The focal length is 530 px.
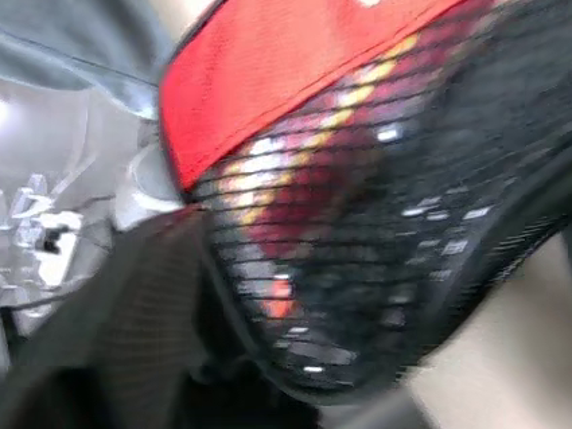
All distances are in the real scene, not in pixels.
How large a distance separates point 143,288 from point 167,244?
0.039 ft

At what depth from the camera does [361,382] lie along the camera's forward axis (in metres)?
0.125

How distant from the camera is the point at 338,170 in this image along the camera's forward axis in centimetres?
13.0

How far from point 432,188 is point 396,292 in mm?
25

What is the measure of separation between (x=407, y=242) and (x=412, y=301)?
0.50 inches

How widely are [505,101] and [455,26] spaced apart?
0.021 m

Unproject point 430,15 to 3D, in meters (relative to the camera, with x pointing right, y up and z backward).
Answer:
(0.031, 0.043, -0.111)

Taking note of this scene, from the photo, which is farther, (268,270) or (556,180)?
(268,270)

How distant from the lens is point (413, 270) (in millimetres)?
115

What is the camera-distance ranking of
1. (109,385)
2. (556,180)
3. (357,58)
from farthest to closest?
(357,58) → (556,180) → (109,385)

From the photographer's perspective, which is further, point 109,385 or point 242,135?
point 242,135

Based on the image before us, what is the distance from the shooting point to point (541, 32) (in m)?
0.093

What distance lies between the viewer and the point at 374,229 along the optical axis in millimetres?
122

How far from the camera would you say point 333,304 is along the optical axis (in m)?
0.131

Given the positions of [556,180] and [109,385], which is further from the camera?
[556,180]

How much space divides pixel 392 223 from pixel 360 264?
0.013 metres

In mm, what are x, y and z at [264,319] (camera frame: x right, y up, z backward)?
(-5, -28, -146)

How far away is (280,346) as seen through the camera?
14.3 centimetres

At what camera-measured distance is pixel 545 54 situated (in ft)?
0.301

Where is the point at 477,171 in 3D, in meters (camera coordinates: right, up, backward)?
(0.038, 0.008, -0.102)

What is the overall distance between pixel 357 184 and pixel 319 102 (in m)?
0.024

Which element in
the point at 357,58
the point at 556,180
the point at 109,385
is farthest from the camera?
the point at 357,58

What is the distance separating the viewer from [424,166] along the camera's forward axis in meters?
0.112
